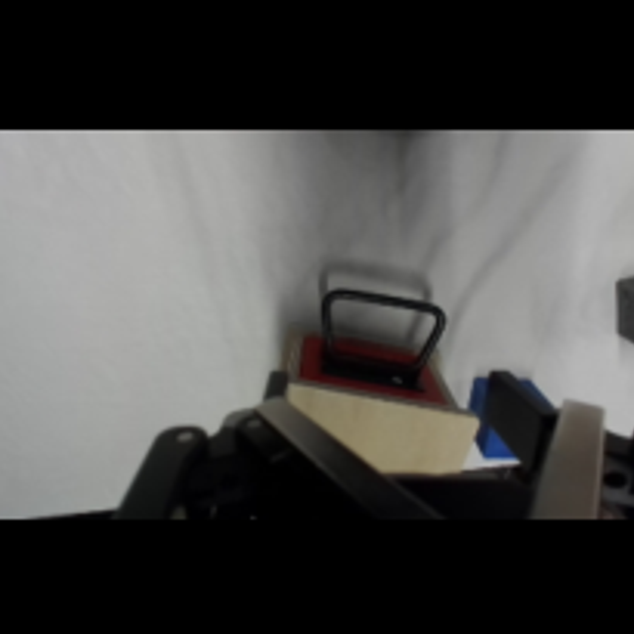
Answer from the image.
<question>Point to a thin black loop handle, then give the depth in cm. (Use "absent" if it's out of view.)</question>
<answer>(378, 338), 37.3 centimetres</answer>
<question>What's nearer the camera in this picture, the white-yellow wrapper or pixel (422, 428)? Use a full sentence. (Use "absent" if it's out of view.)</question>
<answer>absent</answer>
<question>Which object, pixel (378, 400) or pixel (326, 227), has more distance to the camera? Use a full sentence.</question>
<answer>Of the pair pixel (378, 400) and pixel (326, 227), the one farther out is pixel (326, 227).</answer>
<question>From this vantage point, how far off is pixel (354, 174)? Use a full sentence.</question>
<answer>Pixel (354, 174) appears at a camera distance of 32.1 centimetres.</answer>
